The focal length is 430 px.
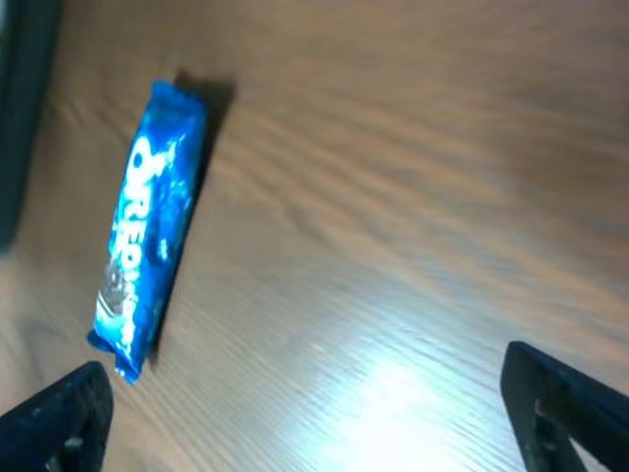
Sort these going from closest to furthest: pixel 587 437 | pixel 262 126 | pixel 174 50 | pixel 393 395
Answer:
pixel 587 437, pixel 393 395, pixel 262 126, pixel 174 50

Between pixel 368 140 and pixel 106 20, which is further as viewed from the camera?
pixel 106 20

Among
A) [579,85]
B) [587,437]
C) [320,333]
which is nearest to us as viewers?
[587,437]

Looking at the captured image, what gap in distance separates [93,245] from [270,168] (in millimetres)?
192

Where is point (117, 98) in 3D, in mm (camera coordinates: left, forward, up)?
(156, 327, 108)

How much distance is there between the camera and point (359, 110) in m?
0.21

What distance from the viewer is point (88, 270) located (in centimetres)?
34.9

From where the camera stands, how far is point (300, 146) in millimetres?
234

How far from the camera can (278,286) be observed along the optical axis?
9.50 inches

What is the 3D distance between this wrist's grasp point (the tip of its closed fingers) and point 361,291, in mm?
123

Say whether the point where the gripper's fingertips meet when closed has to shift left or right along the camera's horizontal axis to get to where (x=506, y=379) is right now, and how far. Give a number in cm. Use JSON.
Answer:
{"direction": "right", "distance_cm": 4.8}

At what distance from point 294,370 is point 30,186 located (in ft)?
1.12

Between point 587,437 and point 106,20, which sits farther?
point 106,20

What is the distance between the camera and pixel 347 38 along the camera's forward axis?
219mm

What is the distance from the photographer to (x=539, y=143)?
17.3 cm

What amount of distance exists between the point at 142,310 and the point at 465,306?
202mm

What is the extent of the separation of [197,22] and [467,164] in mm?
204

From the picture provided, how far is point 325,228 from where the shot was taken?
225 millimetres

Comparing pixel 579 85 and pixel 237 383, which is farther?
pixel 237 383

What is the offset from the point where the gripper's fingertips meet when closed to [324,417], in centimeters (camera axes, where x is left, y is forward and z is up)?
(-1.0, 13.0, -6.1)

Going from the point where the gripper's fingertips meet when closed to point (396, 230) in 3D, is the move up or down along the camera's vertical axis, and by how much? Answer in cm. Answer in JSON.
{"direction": "up", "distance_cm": 3.7}

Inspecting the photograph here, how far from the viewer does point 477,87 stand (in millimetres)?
185

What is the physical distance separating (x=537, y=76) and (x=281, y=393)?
19.9cm

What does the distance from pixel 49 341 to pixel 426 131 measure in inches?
15.07

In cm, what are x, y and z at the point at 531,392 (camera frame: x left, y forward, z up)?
(-4.2, 8.5, -3.1)

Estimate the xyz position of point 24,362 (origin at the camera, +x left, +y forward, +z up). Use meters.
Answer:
(0.293, 0.412, -0.128)

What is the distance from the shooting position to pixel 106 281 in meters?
0.29
